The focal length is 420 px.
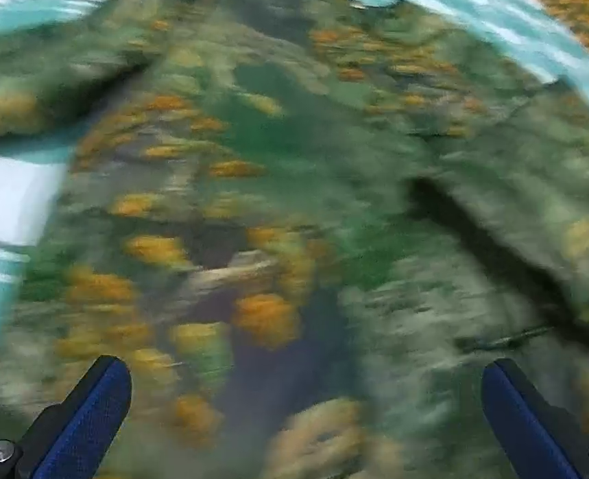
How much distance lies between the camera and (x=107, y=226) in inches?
7.94

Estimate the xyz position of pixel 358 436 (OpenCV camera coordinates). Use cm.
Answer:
(2.7, 8.5, 16.8)

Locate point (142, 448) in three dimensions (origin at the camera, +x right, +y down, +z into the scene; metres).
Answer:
(-0.062, 0.084, 0.148)

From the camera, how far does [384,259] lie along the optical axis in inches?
9.23

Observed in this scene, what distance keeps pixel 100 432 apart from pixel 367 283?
0.159 meters

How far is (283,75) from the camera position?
13.23 inches

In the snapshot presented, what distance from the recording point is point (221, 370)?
0.173m

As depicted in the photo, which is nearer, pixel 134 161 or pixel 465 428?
pixel 465 428

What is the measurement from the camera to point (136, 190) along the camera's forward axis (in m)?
0.213

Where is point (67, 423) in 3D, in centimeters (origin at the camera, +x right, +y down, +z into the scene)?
(-4.9, 4.0, 7.6)

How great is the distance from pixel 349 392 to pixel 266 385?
0.037 m

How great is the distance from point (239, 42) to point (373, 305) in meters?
0.270

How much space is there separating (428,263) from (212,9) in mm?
336

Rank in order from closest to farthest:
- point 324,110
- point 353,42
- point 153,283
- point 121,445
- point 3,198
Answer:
point 121,445 < point 153,283 < point 3,198 < point 324,110 < point 353,42

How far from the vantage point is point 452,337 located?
0.207 meters

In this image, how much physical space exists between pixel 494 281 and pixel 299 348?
134 millimetres

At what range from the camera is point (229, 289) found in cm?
19.3

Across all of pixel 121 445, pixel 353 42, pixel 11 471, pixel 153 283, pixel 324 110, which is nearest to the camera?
pixel 11 471

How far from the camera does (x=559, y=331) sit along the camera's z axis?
222mm

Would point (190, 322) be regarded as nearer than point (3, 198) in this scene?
Yes

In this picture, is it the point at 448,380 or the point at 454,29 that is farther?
the point at 454,29

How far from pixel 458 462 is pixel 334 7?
0.469 meters

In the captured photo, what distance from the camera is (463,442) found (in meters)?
0.171
